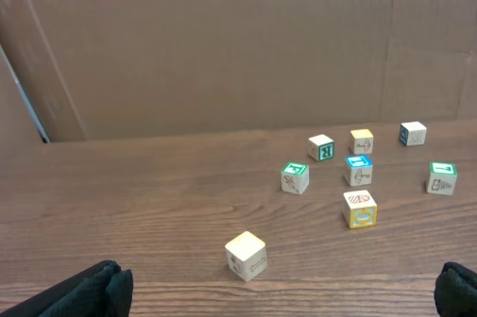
[request] Test: the cream cube width greater than 3 centimeters? Reply YES or NO.
[reply] YES.
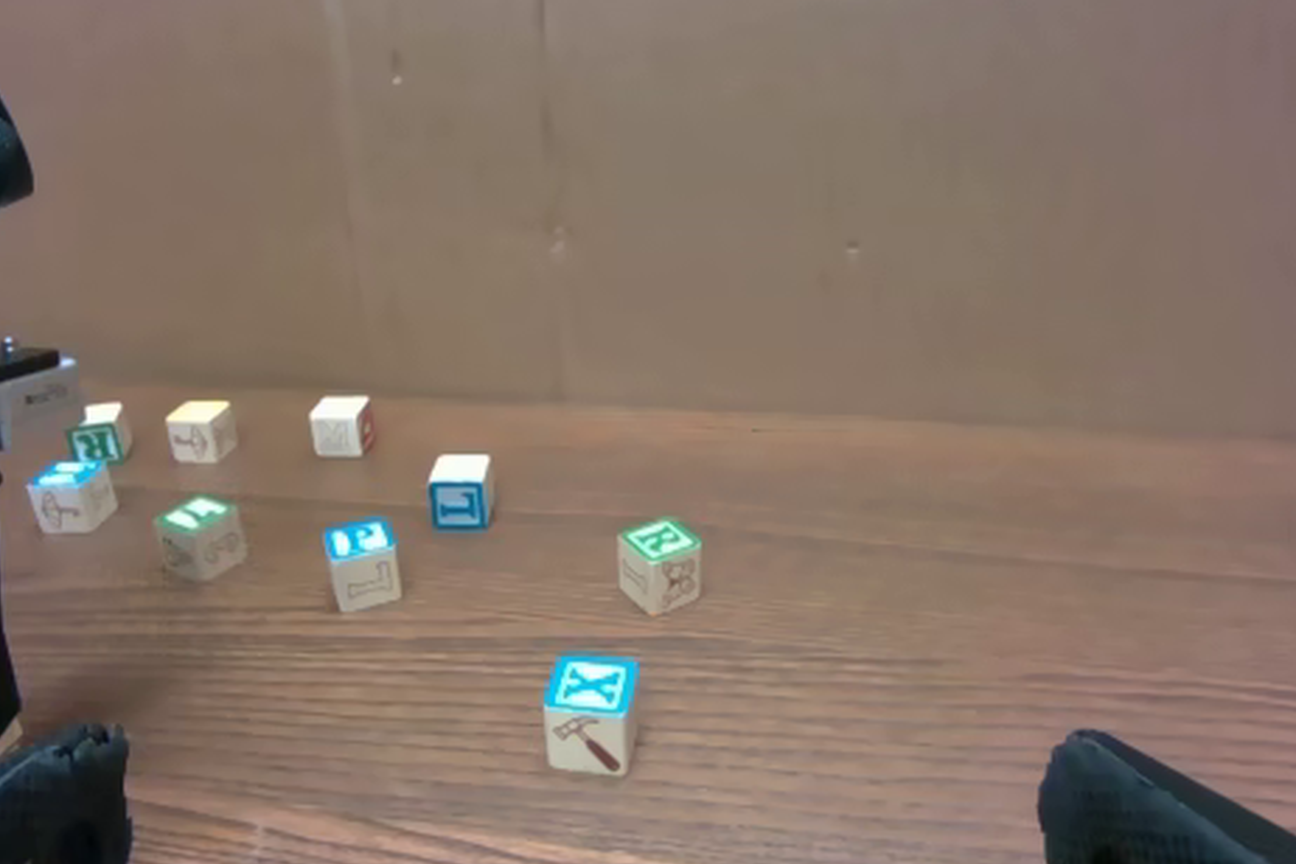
[request] Test: the blue X-faced cube width greater than 2 centimeters? Reply YES or NO.
[reply] YES.
